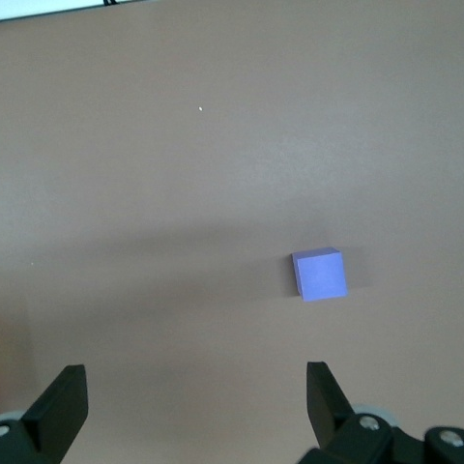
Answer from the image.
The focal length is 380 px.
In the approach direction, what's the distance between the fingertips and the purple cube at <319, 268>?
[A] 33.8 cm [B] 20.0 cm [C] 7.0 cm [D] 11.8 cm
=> [A]
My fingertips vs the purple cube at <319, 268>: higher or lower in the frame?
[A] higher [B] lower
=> [B]
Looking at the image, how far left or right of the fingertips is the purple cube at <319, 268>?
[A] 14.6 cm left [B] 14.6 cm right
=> [B]
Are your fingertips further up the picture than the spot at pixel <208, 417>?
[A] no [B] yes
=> [B]
